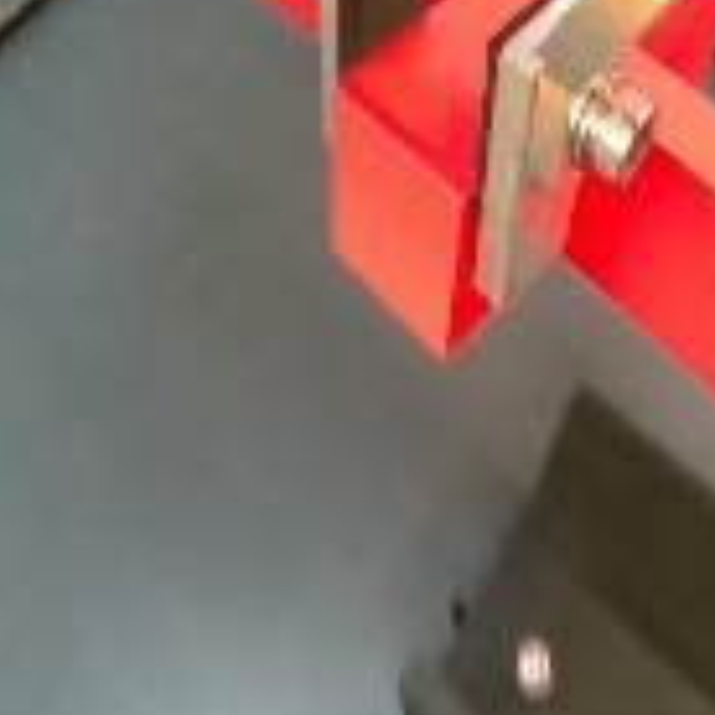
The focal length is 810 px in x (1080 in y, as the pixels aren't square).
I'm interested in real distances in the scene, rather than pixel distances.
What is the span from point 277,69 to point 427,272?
21.4 centimetres

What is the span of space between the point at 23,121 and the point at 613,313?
0.808 ft

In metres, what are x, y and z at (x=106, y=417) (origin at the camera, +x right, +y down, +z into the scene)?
(-0.088, 0.016, 0.287)

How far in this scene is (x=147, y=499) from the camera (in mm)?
274

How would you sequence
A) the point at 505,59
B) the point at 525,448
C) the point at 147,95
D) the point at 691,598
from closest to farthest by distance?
the point at 505,59, the point at 691,598, the point at 525,448, the point at 147,95

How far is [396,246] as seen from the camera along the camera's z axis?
15.4 centimetres

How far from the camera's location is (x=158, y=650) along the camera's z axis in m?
0.255

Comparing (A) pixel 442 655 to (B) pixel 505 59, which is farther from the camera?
(A) pixel 442 655

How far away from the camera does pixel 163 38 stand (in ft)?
1.163

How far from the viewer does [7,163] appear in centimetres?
33.5

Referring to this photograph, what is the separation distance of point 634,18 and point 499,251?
0.034 meters

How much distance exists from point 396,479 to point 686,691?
100 mm

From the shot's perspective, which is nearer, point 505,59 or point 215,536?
point 505,59

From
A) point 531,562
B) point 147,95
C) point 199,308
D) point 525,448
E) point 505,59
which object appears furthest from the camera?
point 147,95

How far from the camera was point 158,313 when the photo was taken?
30.1 cm

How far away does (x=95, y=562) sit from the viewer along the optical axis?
0.268 metres

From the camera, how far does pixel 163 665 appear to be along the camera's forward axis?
0.253m

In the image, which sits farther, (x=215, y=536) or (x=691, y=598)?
(x=215, y=536)

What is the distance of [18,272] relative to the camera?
31.4 centimetres

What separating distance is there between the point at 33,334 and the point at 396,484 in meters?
0.141

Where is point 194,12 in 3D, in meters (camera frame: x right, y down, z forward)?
(-0.072, -0.114, 0.359)

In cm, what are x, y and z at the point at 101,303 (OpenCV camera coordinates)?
(-9.5, -1.5, 30.6)

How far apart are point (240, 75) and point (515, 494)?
178 mm
